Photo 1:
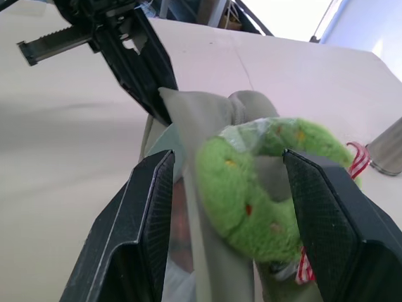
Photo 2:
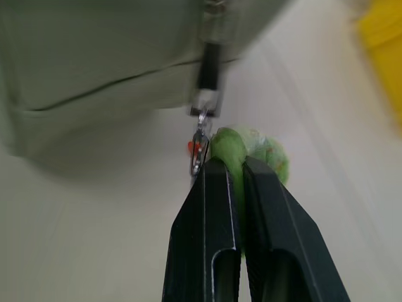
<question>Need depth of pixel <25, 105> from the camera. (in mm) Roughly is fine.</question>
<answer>Approx. 110 mm</answer>
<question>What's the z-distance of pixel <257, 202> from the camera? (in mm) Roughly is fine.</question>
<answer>Approx. 68 mm</answer>
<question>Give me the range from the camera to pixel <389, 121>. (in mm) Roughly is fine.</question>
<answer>Approx. 318 mm</answer>
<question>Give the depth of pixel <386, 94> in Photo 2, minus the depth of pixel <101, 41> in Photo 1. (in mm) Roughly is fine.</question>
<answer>156 mm</answer>
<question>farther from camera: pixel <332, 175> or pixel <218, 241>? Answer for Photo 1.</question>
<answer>Pixel <218, 241></answer>
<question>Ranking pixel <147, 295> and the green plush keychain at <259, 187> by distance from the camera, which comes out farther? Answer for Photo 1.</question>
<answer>The green plush keychain at <259, 187></answer>
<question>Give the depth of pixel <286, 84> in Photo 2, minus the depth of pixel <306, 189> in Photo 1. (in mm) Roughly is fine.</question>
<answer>170 mm</answer>
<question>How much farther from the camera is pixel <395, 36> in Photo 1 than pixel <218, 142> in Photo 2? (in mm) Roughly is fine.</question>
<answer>791 mm</answer>
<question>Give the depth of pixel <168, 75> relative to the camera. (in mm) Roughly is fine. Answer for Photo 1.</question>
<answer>Approx. 167 mm</answer>
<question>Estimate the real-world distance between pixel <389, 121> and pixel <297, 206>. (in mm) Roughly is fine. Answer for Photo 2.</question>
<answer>Approx. 319 mm</answer>
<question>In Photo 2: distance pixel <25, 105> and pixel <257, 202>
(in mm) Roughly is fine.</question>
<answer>Approx. 99 mm</answer>
